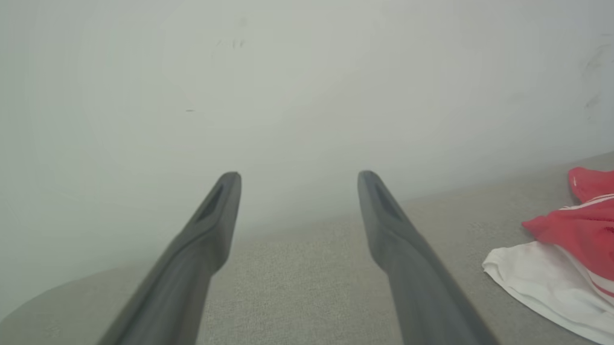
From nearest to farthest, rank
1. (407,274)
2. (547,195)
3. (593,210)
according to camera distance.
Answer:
(407,274) < (593,210) < (547,195)

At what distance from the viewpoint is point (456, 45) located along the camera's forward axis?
53.6 cm

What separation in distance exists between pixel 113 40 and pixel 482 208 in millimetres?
595

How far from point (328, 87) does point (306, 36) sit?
94 mm

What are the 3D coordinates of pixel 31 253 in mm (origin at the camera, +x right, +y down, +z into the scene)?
(-531, 156, 557)

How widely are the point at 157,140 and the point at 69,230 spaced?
0.253 metres

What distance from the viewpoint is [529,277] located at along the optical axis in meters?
0.275

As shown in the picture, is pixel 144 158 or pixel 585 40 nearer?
pixel 144 158

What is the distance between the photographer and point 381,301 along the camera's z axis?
28.4 centimetres

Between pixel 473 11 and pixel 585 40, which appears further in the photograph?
pixel 585 40

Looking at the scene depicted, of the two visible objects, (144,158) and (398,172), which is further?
(398,172)

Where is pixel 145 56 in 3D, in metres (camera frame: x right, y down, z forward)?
(-0.259, -0.185, 0.461)

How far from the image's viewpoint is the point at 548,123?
639mm

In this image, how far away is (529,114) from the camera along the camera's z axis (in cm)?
62.1

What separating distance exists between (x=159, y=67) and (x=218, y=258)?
0.484 meters

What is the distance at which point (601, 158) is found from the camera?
0.468 metres

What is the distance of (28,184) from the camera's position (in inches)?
19.87

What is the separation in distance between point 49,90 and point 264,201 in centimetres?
40.3

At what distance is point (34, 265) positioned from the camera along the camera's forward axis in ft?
1.862

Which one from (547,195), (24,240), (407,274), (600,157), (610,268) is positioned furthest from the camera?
(24,240)

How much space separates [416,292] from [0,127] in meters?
0.666

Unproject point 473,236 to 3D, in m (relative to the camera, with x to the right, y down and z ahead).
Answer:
(0.194, 0.075, 0.346)

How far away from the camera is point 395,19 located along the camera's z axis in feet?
1.641
